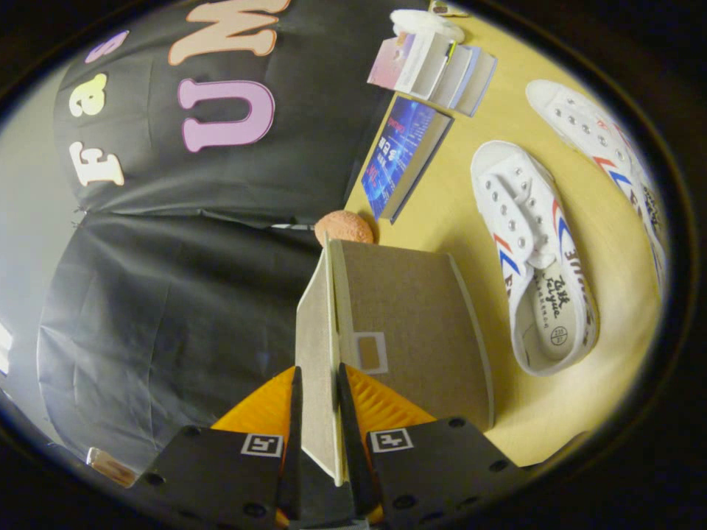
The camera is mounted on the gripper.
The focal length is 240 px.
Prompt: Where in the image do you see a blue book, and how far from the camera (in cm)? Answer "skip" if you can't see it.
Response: (403, 154), 37.2 centimeters

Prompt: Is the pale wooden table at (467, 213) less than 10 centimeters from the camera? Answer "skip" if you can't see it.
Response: no

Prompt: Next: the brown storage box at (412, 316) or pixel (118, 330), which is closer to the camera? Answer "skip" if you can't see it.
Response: brown storage box at (412, 316)

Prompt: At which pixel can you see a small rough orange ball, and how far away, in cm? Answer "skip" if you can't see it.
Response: (343, 228), 53.2 centimeters

